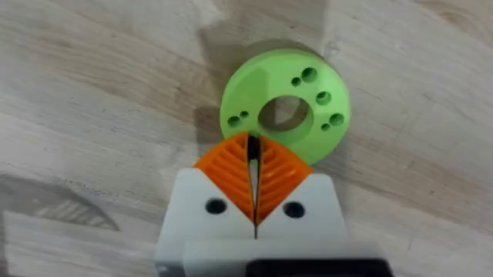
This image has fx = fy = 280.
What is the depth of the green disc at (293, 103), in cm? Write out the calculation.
Actual size ≈ 8.9 cm
Edge pixels: (227, 82), (349, 121)
Size in the image = √((349 − 227)² + (121 − 82)²) = 128 px
Distance = focal length × actual size ÷ size in the image = 280 × 8.9 ÷ 128 = 19.5 cm
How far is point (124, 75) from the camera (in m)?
0.197
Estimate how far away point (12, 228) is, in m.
0.260
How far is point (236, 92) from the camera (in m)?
0.203
